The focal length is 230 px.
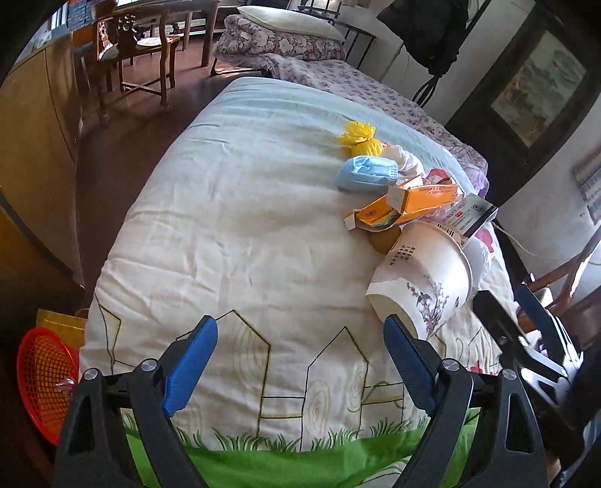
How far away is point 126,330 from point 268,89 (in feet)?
1.158

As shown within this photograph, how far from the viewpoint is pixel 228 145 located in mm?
204

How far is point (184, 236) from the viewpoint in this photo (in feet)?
0.498

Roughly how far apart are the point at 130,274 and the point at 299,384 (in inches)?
5.31

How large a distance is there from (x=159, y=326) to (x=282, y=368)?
82 millimetres

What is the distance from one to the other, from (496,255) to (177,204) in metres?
0.418

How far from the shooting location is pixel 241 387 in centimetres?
11.8

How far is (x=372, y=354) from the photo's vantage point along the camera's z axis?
0.495ft

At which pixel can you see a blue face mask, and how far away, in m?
(366, 175), 0.199 m

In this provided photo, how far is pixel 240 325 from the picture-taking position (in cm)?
13.6

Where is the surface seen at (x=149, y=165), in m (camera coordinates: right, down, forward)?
(-0.644, -0.378, 0.771)

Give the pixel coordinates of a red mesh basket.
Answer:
(41,379)

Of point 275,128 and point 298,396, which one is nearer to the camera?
point 298,396

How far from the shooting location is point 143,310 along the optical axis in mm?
120

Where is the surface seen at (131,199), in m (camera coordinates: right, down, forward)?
(-0.644, -0.209, 0.683)

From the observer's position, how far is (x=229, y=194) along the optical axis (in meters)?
0.178

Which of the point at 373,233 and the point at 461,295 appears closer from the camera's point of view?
the point at 461,295

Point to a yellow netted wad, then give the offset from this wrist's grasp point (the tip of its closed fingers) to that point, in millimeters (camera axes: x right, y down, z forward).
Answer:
(361, 141), offset (66, -161, 100)

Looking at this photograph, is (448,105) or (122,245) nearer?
(122,245)

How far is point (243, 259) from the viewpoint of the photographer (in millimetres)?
157
